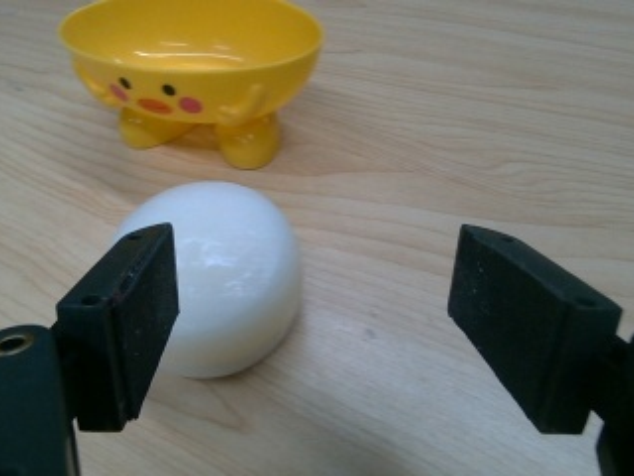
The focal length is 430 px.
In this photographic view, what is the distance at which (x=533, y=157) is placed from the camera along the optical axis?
21.3 centimetres

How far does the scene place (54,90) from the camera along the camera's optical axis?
0.843 feet

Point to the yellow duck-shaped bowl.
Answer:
(191, 62)

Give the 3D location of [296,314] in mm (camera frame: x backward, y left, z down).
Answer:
(-161, 8, 28)

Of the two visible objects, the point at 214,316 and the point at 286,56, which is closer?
the point at 214,316

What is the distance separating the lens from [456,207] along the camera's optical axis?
0.635ft

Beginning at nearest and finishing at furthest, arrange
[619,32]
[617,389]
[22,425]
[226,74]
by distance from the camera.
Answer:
[22,425] → [617,389] → [226,74] → [619,32]

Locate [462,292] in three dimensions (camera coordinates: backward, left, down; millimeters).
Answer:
(-93, -30, 11)

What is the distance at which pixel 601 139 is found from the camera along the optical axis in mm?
222

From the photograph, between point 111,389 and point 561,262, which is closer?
point 111,389

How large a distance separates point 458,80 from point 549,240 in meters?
0.117

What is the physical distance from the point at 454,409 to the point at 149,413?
3.88 inches

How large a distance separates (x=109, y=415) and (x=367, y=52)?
0.867ft

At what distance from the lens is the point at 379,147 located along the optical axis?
0.218 meters

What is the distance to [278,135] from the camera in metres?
0.214

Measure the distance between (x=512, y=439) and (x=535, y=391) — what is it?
0.246 ft

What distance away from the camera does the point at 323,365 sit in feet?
0.486

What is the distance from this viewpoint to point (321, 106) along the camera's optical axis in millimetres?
241
